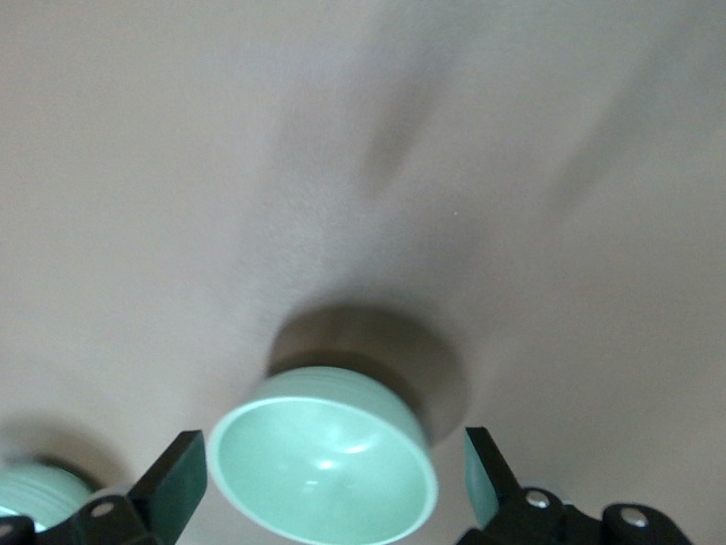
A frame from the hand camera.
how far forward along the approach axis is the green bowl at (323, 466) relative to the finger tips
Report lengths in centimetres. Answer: 11.8 cm more.
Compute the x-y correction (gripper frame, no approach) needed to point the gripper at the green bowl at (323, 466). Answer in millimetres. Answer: You'd move 16 mm to the left and 82 mm down.
